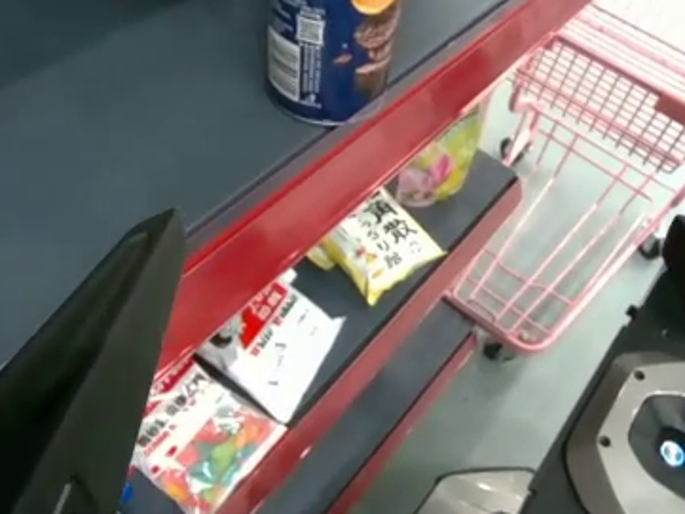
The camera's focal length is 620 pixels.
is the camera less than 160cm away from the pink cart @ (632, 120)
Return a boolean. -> true
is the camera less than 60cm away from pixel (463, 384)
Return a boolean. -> false
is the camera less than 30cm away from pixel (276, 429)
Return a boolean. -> false
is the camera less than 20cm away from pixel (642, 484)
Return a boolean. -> false
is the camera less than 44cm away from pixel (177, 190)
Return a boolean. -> true
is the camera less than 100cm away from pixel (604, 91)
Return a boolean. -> true
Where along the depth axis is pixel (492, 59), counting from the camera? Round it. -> 41cm
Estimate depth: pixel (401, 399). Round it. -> 113cm
